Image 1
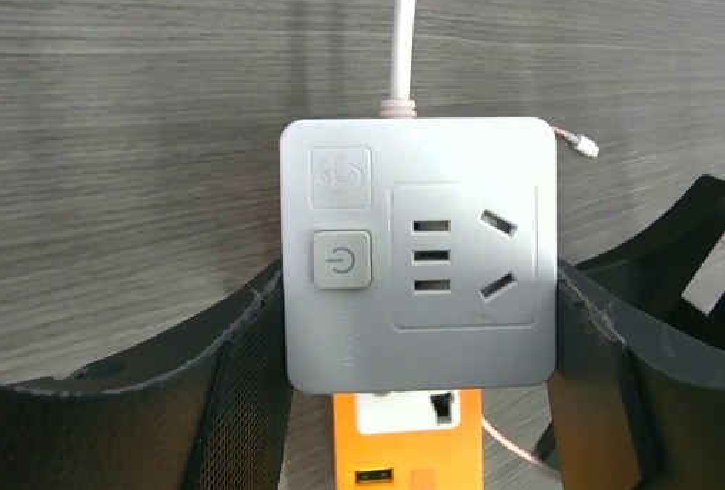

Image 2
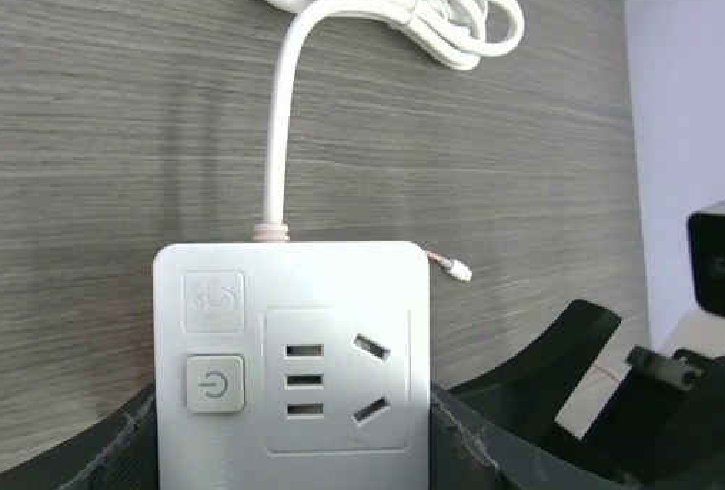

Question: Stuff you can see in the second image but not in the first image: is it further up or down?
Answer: up

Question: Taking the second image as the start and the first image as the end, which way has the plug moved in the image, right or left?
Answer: right

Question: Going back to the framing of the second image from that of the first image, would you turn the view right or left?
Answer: right

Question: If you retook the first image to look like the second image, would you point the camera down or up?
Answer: up

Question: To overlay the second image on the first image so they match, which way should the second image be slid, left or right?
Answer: right

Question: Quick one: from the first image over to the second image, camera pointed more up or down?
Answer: up

